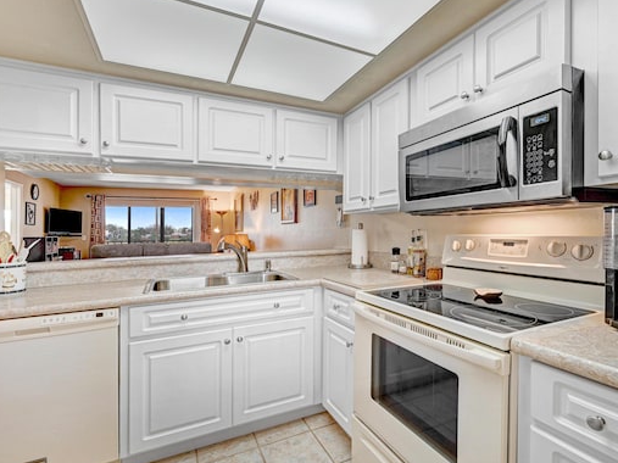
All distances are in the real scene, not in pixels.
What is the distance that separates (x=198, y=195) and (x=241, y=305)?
6.82 metres

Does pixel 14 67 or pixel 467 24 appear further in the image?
pixel 14 67

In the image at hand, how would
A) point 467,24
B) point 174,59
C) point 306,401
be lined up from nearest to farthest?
1. point 467,24
2. point 174,59
3. point 306,401

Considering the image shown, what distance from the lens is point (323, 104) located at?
2.30 meters

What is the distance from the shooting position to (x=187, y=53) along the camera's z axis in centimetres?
164

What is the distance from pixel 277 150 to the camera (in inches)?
90.7

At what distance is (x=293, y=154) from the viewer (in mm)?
2360

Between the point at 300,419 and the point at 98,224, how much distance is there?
7.18 metres

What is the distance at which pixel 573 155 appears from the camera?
1013 millimetres

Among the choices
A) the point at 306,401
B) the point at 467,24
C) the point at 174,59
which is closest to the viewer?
the point at 467,24

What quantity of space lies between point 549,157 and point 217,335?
66.9 inches

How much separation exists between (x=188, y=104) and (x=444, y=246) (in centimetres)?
173

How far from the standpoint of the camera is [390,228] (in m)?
2.45

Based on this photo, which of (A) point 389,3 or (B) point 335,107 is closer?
(A) point 389,3

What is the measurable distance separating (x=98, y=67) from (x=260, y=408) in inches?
80.8

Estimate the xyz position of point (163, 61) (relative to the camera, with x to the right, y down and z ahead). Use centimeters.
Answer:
(-72, -85, 172)

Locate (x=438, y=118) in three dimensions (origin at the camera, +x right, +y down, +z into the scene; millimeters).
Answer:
(588, -511, 1497)

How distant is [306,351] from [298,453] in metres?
0.52

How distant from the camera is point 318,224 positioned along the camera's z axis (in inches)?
133

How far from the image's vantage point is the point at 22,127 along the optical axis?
5.78ft

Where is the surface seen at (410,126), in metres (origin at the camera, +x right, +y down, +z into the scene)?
(0.55, -0.57, 1.79)

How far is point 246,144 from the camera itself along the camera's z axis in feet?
7.28
